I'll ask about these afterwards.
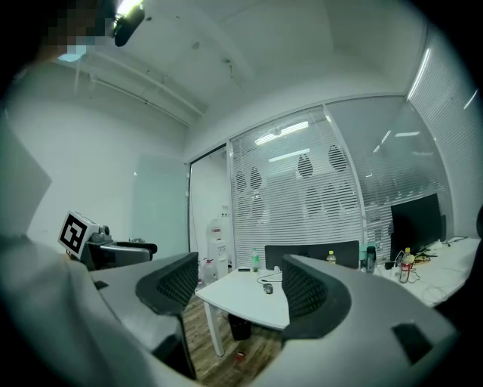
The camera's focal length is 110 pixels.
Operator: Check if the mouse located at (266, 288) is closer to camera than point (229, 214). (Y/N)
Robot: Y
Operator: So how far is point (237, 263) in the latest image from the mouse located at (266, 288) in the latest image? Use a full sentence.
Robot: The actual distance between point (237, 263) in the latest image and the mouse located at (266, 288) in the latest image is close to 0.59 metres.
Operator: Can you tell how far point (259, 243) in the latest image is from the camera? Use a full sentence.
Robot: The depth at point (259, 243) in the latest image is 1.09 metres.
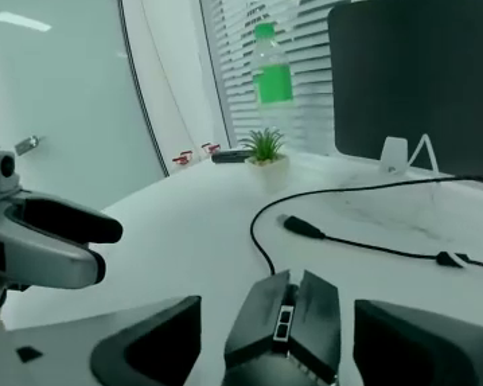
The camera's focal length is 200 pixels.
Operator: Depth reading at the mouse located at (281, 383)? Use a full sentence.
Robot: The depth at the mouse located at (281, 383) is 0.06 metres.
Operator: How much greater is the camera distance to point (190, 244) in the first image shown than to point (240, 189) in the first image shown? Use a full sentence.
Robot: With point (240, 189) in the first image shown set to zero depth, point (190, 244) in the first image shown sits at 0.35 metres.
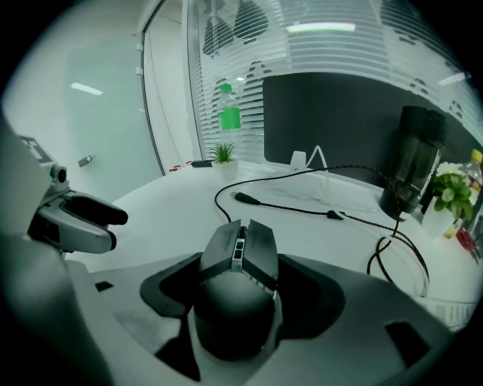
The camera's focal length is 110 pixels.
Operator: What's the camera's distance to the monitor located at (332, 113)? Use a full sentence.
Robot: From the lens, the monitor located at (332, 113) is about 0.17 metres away.
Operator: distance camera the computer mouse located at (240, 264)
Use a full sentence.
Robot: Looking through the camera, the computer mouse located at (240, 264) is about 0.08 metres away.
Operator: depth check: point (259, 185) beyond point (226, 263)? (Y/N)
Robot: Y
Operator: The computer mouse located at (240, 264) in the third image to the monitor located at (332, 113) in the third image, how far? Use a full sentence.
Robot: The computer mouse located at (240, 264) in the third image and the monitor located at (332, 113) in the third image are 0.32 metres apart.
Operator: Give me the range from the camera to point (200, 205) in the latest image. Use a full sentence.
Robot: From the lens, point (200, 205) in the latest image is about 0.19 metres away.
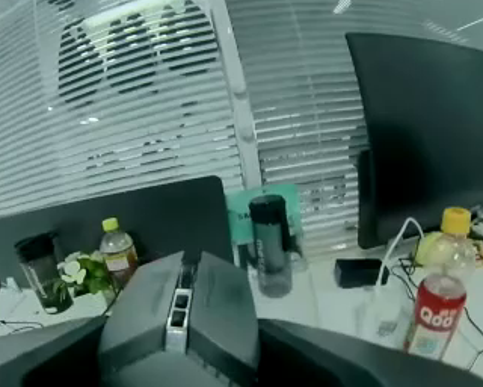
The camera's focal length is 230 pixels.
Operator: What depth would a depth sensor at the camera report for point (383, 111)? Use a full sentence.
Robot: Point (383, 111) is at a depth of 0.36 metres.
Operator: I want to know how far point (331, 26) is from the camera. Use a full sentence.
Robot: The photo places point (331, 26) at a depth of 0.49 metres.
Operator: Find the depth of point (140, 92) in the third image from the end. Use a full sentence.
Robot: Measured from the camera, point (140, 92) in the third image from the end is 1.17 metres away.
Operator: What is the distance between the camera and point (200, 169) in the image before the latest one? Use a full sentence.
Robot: From where the picture was taken, point (200, 169) in the image before the latest one is about 0.38 metres away.
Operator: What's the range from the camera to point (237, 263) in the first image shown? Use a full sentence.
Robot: Point (237, 263) in the first image shown appears at a camera distance of 1.16 metres.
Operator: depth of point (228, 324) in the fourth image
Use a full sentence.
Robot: The z-distance from the camera to point (228, 324) in the fourth image is 0.09 metres.
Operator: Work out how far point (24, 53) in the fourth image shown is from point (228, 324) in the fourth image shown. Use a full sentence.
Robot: Point (24, 53) in the fourth image shown and point (228, 324) in the fourth image shown sit about 0.84 metres from each other.
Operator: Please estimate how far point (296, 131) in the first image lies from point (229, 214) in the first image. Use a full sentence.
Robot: The real-world distance between point (296, 131) in the first image and point (229, 214) in the first image is approximately 1.17 metres.
